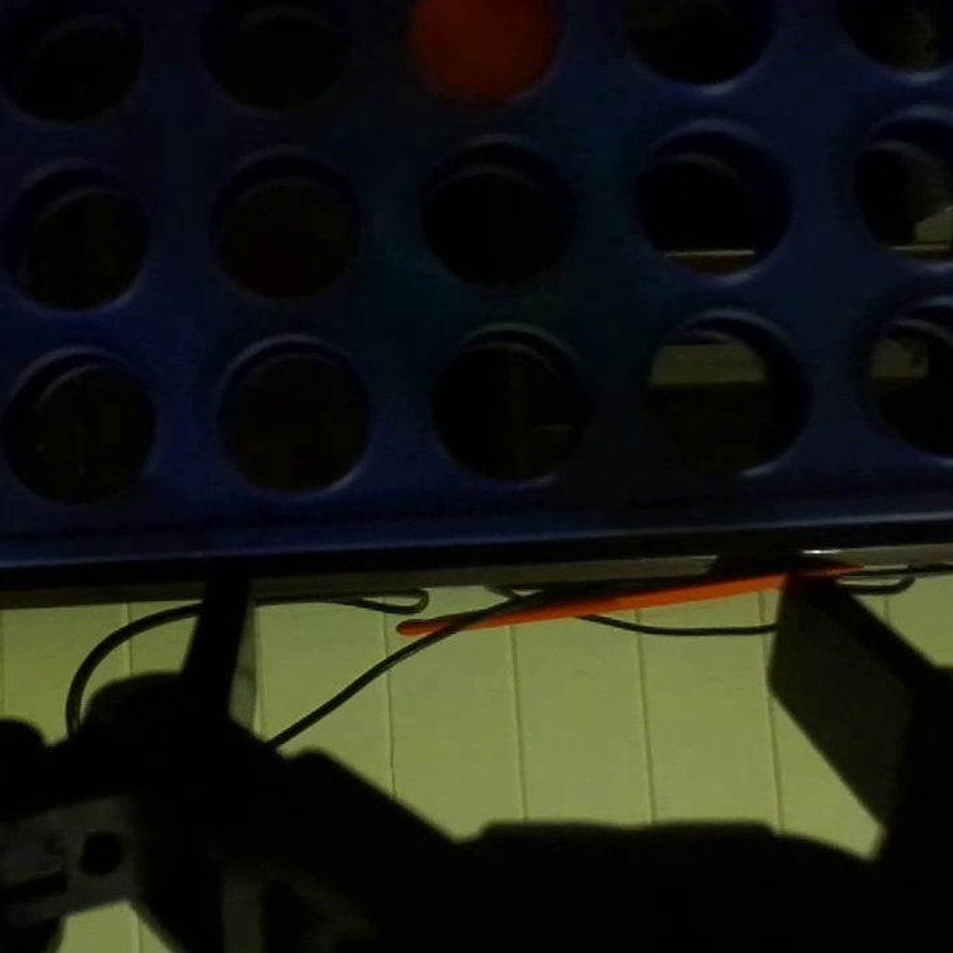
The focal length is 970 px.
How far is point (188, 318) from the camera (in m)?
0.16
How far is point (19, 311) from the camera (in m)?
0.16
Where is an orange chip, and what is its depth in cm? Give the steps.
Position in the image: (482, 45)
Opposite edges: (412, 52), (553, 52)
Size in the image = 553 - 412 = 141 px
True size ~ 2.4 cm
Depth = focal length * true size / size in the image = 970 * 2.4 / 141 = 16.5 cm
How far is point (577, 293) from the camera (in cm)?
15.9
